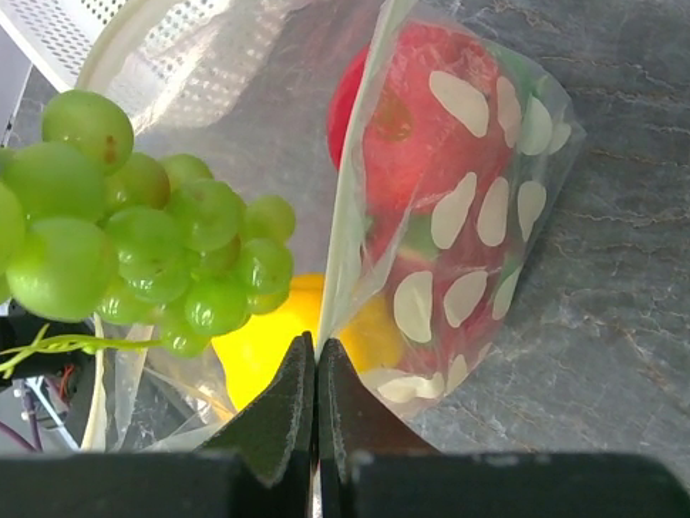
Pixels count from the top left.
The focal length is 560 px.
- Need depth of point (613, 424) from the camera.
1) 45.4 in
2) 6.2 in
3) 12.1 in
4) 23.4 in
- 3
- distance from camera to point (562, 41)?
1) 12.9 in
2) 19.0 in
- 1
- Can you measure point (56, 199) to point (613, 424)?
1) 6.8 in
2) 12.1 in
- 2
- Let me check the distance from point (474, 27) to point (527, 6).
1) 1.3 in
2) 0.6 in
- 1
- Which of these two is further from the camera: point (56, 199), point (178, 332)?
1) point (56, 199)
2) point (178, 332)
- 2
- Which has more distance from the camera: point (325, 439) or point (474, 27)?
1) point (325, 439)
2) point (474, 27)
- 2
